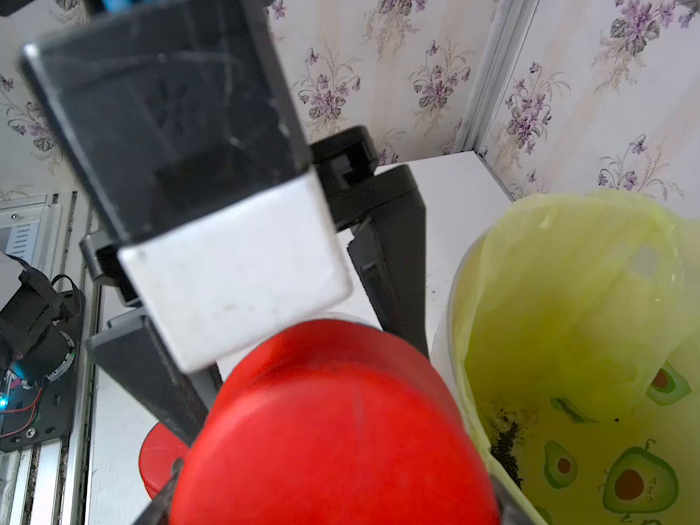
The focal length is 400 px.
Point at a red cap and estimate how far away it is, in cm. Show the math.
Pixel: (337, 512)
Edge pixels: (181, 474), (487, 474)
Size in pixels = 487 - 181 = 306 px
Real size: about 5.7 cm
Depth = focal length * real size / size in pixels = 400 * 5.7 / 306 = 7.5 cm
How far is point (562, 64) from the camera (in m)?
0.63
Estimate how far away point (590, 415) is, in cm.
39.3
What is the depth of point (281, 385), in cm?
7.4
